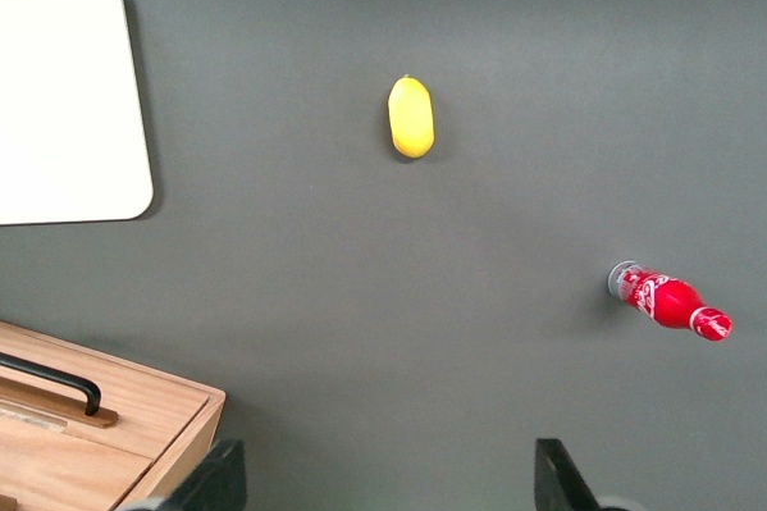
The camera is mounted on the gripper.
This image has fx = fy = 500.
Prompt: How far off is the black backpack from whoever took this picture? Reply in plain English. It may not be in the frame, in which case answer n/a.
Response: n/a

